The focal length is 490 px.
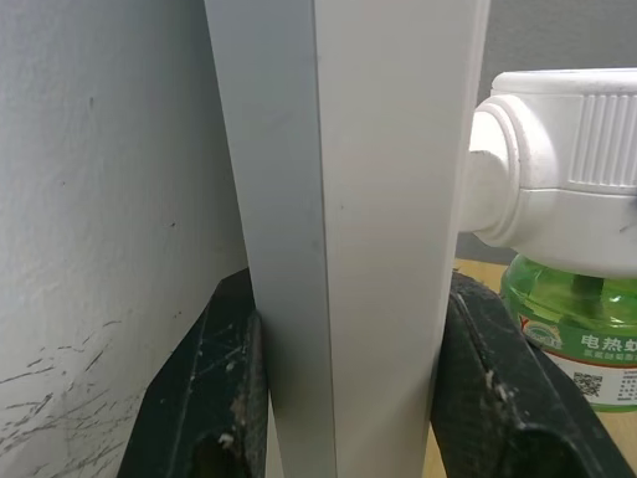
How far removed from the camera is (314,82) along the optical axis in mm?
54

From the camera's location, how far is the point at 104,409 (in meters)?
0.09

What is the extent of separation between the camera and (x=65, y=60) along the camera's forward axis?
0.236 ft

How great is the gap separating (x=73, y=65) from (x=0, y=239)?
0.03 meters

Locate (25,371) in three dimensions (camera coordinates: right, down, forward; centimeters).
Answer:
(-4.6, 2.1, 7.4)

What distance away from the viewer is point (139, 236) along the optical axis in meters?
0.09

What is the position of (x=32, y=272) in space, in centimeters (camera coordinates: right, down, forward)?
(-4.4, 0.5, 7.3)

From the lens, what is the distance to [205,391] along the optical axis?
0.202 ft

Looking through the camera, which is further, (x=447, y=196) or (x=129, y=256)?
(x=129, y=256)

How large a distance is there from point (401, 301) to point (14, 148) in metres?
0.06

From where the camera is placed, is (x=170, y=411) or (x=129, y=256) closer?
(x=170, y=411)

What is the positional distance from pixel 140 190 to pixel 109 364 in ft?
0.11

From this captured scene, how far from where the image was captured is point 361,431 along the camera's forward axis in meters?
0.08

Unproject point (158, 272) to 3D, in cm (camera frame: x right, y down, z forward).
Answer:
(-3.2, 0.6, 9.5)

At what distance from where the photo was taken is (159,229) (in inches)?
3.68

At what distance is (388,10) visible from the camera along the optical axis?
0.05 metres

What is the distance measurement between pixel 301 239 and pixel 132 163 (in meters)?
0.04

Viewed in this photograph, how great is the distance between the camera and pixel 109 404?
0.09 metres

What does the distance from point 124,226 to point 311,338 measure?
0.04 metres
